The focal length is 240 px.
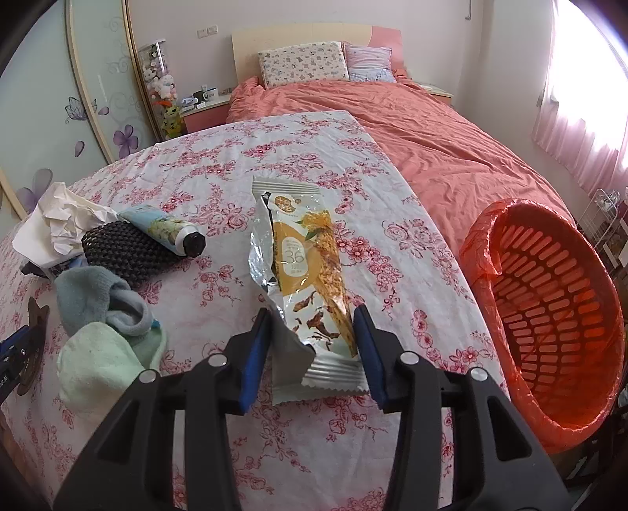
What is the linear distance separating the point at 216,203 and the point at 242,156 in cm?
8.5

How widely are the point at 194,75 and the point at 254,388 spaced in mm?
2350

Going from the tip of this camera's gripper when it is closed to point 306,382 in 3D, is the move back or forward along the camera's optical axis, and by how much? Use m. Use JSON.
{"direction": "back", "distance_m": 0.040}

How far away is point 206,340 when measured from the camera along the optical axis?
12.1cm

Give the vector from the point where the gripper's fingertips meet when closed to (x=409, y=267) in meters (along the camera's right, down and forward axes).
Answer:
(0.061, -0.029, 0.017)

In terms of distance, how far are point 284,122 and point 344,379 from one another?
33.0 centimetres

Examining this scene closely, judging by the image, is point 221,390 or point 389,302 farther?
point 389,302

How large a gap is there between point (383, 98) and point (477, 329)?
1.58 m

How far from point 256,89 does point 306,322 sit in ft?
5.90

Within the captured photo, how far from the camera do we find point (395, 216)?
0.577 ft

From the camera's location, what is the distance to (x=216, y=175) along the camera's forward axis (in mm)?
226

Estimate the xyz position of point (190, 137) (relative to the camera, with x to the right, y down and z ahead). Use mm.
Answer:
(-193, -188, 313)

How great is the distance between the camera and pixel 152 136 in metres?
1.68

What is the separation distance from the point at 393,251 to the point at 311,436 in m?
0.12

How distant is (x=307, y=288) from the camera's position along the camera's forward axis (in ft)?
0.37

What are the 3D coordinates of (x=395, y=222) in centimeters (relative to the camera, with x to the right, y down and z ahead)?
(6.2, -2.6, 17.2)

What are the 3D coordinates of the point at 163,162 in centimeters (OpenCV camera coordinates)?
(-20.3, -12.9, 26.6)

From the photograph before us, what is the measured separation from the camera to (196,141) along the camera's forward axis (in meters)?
0.30

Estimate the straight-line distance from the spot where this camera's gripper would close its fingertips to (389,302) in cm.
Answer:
4.4

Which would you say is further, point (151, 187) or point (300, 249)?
point (151, 187)

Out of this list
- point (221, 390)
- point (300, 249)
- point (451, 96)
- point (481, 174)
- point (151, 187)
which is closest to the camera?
point (221, 390)

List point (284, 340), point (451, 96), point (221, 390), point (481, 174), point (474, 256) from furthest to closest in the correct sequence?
point (451, 96) > point (481, 174) > point (474, 256) > point (284, 340) > point (221, 390)

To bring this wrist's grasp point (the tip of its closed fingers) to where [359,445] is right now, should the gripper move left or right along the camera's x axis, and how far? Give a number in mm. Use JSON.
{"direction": "right", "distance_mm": 21}

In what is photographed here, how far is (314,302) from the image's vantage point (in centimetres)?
11.0

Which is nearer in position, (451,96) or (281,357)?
(281,357)

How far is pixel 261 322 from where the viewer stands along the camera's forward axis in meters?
0.10

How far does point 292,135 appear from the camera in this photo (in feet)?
0.91
